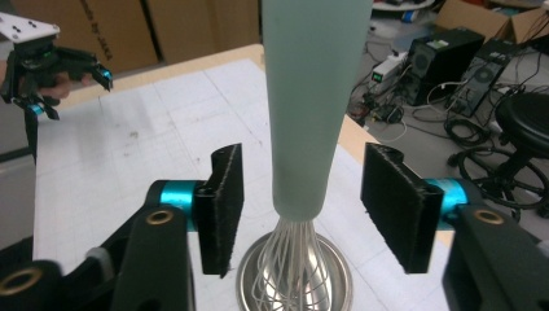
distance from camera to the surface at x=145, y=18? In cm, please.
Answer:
183.4 centimetres
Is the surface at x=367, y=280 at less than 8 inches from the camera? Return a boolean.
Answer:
false
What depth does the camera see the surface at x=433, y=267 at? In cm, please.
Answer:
36.5 centimetres
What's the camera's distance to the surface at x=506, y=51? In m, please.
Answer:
1.403 metres
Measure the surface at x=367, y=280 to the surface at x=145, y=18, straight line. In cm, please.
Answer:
205.3 centimetres
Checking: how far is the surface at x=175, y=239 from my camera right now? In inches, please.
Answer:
2.3 inches
